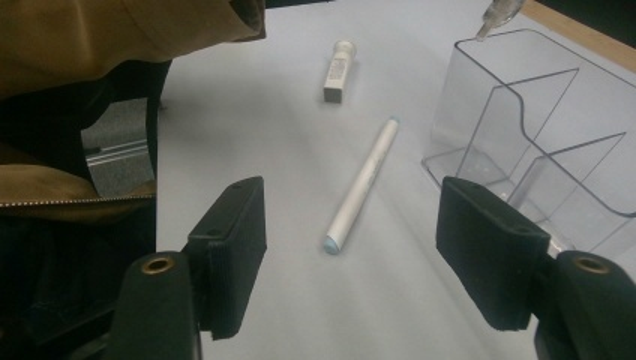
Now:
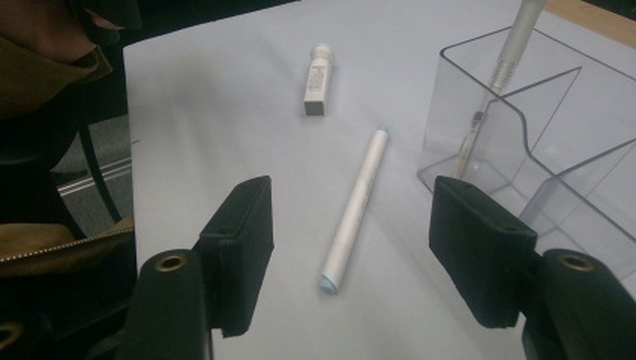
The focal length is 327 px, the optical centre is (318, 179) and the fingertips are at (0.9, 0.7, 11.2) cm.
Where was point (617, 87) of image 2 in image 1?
[609, 86]
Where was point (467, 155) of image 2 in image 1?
[468, 144]
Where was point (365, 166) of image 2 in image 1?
[375, 149]
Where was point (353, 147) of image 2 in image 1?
[365, 133]
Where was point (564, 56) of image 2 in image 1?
[565, 57]
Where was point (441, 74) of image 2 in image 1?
[453, 64]
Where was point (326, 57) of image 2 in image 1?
[347, 51]
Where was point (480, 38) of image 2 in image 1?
[494, 36]
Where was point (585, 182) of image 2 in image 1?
[578, 167]
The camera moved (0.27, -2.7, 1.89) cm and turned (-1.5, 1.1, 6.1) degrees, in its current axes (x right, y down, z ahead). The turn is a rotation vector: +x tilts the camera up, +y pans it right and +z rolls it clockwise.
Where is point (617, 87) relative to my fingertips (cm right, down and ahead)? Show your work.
Match in image 1: (609, 86)
Lens distortion: small
Without the rotation = (609, 86) rotated by (1.5, -1.1, -6.1) degrees = (589, 48)
Disparity in y = 48 - 87 = -39 px
Pixels from centre = 48 - 179 = -131 px
Depth = (focal length · move down - pixels from centre · move ahead) / disparity = (327 · (-2.7) - (-131) · 1.89) / (-39) = (-882.9 - (-247.59)) / (-39) = -635.31 / (-39) = 16.3 cm
Right of the camera = (x - centre x) · depth / focal length = (617 - 318) · 16.3 / 327 = 14.9 cm
Down from the camera = (y - centre y) · depth / focal length = (87 - 179) · 16.3 / 327 = -4.6 cm
From the fingertips = (right, down, depth) - fingertips = (14.9, -4.6, 16.3) - (0.9, 0.7, 11.2) = (14.0, -5.3, 5.1) cm
Between the fingers? no
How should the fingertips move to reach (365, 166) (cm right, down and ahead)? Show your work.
Match in image 1: (375, 149)
Lens distortion: small
Without the rotation = (375, 149) rotated by (1.5, -1.1, -6.1) degrees = (365, 135)
Disparity in y = 135 - 166 = -31 px
Pixels from centre = 135 - 179 = -44 px
Depth = (focal length · move down - pixels from centre · move ahead) / disparity = (327 · (-2.7) - (-44) · 1.89) / (-31) = (-882.9 - (-83.16)) / (-31) = -799.74 / (-31) = 25.8 cm
Right of the camera = (x - centre x) · depth / focal length = (365 - 318) · 25.8 / 327 = 3.7 cm
Down from the camera = (y - centre y) · depth / focal length = (166 - 179) · 25.8 / 327 = -1.0 cm
From the fingertips = (right, down, depth) - fingertips = (3.7, -1.0, 25.8) - (0.9, 0.7, 11.2) = (2.8, -1.7, 14.6) cm
Between the fingers? no
